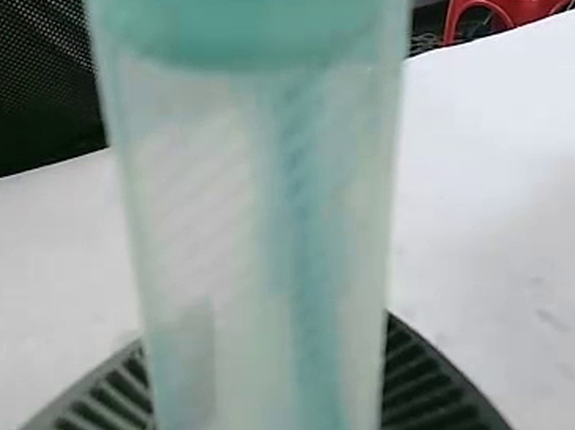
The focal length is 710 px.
(1) Are the camera and the point at (445,159) separated by more than 1 m? Yes or no?
Solution: no
(2) Is it more than 0.23 m from the camera to the point at (539,71)? Yes or no?
Solution: yes
(3) Could you estimate how far the point at (35,337) is from the camera (metres)?
Solution: 0.328 m
(4) depth of the point at (33,48)
I need it in metres.
Solution: 0.606 m
